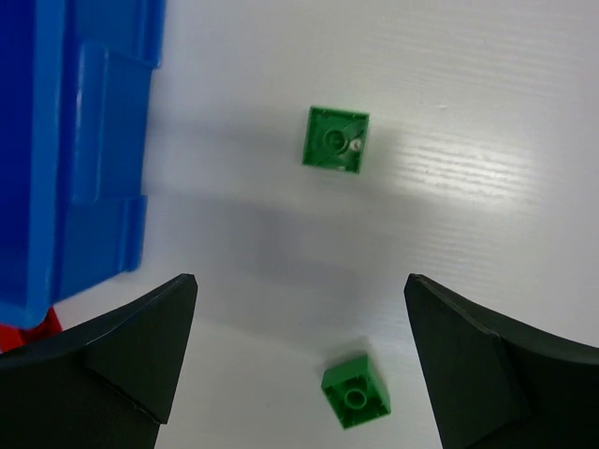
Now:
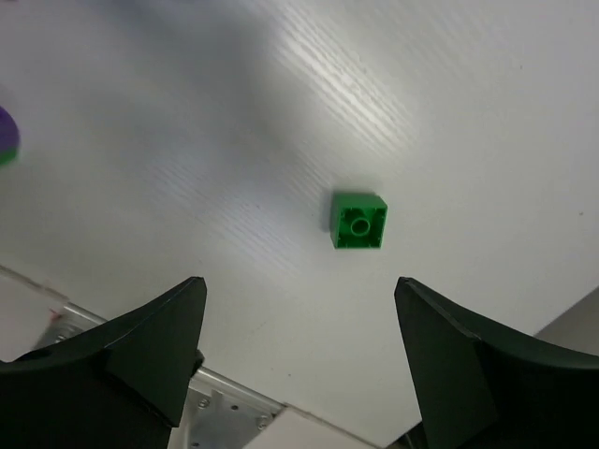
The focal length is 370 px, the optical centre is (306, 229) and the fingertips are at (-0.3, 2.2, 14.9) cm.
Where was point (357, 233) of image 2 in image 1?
[355, 406]
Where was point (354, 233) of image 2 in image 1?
[351, 406]
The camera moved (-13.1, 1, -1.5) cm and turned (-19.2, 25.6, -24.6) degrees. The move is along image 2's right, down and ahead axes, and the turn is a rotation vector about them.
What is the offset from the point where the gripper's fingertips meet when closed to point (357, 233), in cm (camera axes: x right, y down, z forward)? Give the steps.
In image 1: (355, 406)
Lens distortion: small
Without the rotation = (355, 406) rotated by (19.2, -25.6, 24.6) degrees = (140, 248)
Parallax in x = 140 − 357 = -217 px
Pixels from centre = 140 − 306 = -166 px
Depth = (focal length × move right − pixels from centre × move ahead) / parallax = (370 × (-13.1) − (-166) × (-1.5)) / (-217) = (-4847 − 249) / (-217) = -5096 / (-217) = 23.5 cm
Right of the camera = (x − centre x) × depth / focal length = (357 − 306) × 23.5 / 370 = 3.2 cm
Down from the camera = (y − centre y) × depth / focal length = (233 − 229) × 23.5 / 370 = 0.3 cm
Offset = (right, down, depth) − fingertips = (3.2, 0.3, 23.5) − (-0.3, 2.2, 14.9) = (3.5, -1.9, 8.6) cm
Between the fingers? no
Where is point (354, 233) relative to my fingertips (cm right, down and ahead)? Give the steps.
In image 1: (351, 406)
Lens distortion: small
Without the rotation = (351, 406) rotated by (19.2, -25.6, 24.6) degrees = (136, 247)
Parallax in x = 136 − 354 = -218 px
Pixels from centre = 136 − 306 = -170 px
Depth = (focal length × move right − pixels from centre × move ahead) / parallax = (370 × (-13.1) − (-170) × (-1.5)) / (-218) = (-4847 − 255) / (-218) = -5102 / (-218) = 23.4 cm
Right of the camera = (x − centre x) × depth / focal length = (354 − 306) × 23.4 / 370 = 3.0 cm
Down from the camera = (y − centre y) × depth / focal length = (233 − 229) × 23.4 / 370 = 0.3 cm
Offset = (right, down, depth) − fingertips = (3.0, 0.3, 23.4) − (-0.3, 2.2, 14.9) = (3.3, -1.9, 8.5) cm
Between the fingers? no
